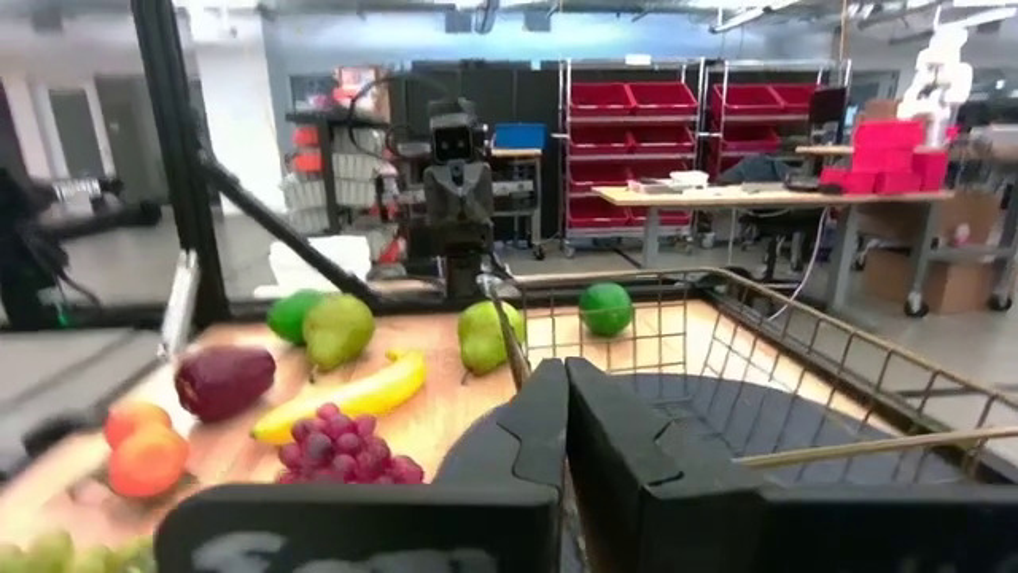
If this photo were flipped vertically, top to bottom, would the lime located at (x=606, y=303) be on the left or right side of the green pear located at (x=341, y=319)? right
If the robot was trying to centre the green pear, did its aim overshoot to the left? no
